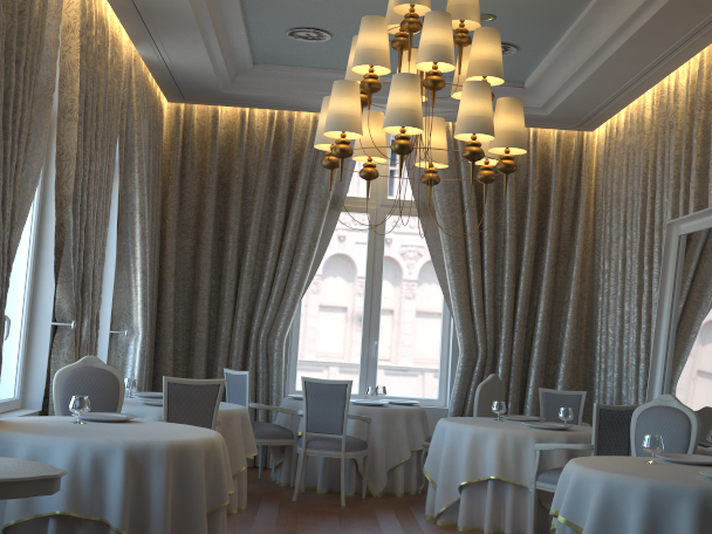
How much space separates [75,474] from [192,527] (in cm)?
75

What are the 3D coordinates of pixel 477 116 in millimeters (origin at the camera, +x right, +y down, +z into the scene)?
(755, -938, 6439)

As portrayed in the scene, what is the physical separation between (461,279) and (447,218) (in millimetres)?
714

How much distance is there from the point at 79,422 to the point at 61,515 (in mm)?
926

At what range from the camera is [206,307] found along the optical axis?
11683mm

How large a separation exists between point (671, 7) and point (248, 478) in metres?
6.16

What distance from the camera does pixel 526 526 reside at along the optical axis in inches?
329

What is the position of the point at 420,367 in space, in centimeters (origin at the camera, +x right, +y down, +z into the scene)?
(116, 178, 1869)

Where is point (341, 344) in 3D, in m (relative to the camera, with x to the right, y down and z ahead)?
(-0.26, 1.39, 18.65)

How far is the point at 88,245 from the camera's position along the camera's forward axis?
8303 millimetres

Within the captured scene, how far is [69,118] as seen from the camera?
775cm

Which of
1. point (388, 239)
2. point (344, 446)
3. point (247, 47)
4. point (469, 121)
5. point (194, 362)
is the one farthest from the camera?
point (388, 239)

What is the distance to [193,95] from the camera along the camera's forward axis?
452 inches

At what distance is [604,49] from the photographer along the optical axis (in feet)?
29.6

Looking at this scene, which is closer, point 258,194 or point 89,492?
point 89,492

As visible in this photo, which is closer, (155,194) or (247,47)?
(247,47)

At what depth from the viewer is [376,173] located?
7.50m

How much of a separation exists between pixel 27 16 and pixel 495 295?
276 inches

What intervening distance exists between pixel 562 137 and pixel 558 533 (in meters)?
6.85

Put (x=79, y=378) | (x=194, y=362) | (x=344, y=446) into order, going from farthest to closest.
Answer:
(x=194, y=362) → (x=344, y=446) → (x=79, y=378)

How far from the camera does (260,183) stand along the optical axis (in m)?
11.8

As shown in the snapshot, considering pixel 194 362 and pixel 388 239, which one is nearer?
pixel 194 362

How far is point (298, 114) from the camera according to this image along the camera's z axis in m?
12.1
